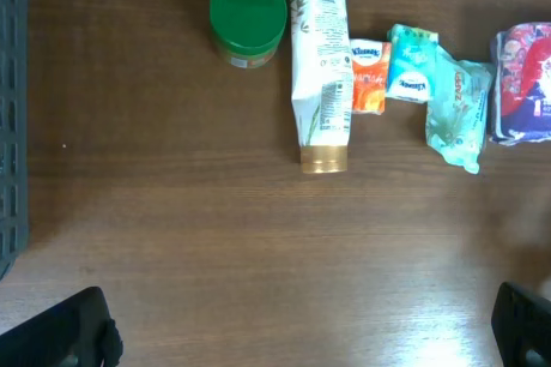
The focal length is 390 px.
Is the round container nearer to the camera than the packet seen at (370, 52), or the other way round?

the round container

The packet seen at (370, 52) length? A rough figure will do.

approximately 3 inches

how wide is the packet seen at (370, 52), more than 3 inches? Yes or no?

no

